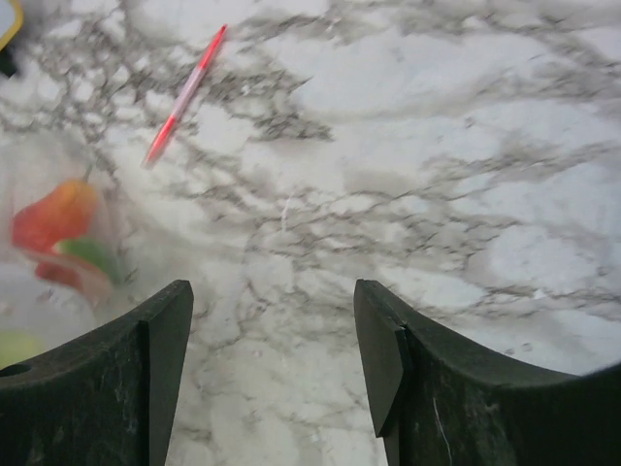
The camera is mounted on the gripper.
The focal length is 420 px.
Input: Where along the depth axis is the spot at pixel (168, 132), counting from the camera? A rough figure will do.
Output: Around 37 cm
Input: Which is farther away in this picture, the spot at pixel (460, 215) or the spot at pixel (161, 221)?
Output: The spot at pixel (161, 221)
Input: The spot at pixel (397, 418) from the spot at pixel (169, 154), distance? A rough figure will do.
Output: Around 33 cm
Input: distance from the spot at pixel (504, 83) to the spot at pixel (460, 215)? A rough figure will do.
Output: Around 10 cm
